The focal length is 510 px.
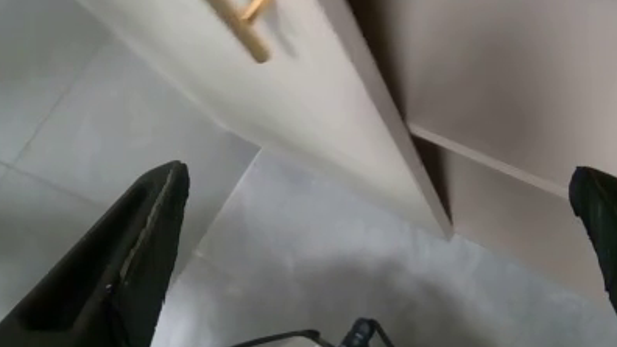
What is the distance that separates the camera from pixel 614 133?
0.364 m

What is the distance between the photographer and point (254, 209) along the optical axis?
93.6cm

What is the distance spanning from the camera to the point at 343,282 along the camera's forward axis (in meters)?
0.816

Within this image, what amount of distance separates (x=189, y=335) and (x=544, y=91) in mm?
749

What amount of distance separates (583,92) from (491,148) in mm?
81

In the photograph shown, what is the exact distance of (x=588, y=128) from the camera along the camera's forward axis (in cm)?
37.4

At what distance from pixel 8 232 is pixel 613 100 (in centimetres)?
68.3

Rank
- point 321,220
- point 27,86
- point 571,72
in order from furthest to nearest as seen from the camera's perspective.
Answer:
point 321,220, point 27,86, point 571,72

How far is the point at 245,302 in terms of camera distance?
88.4cm

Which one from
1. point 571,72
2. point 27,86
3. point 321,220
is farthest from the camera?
point 321,220

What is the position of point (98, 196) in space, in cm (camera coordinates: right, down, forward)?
(-28.9, 3.3, 73.1)

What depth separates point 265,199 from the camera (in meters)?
0.932

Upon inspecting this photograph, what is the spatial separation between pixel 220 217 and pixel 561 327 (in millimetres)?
591

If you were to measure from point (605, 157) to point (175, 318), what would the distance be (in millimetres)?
790

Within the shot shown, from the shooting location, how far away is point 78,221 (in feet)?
2.382

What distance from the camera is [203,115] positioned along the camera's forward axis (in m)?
0.800

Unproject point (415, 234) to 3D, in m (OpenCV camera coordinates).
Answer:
(0.168, 0.096, 0.787)

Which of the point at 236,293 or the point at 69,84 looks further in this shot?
the point at 236,293

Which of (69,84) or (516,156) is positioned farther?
(69,84)

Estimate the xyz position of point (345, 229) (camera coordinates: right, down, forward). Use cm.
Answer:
(6.3, 9.4, 84.5)

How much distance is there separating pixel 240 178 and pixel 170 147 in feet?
0.562

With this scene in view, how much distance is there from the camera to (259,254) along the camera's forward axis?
900 millimetres
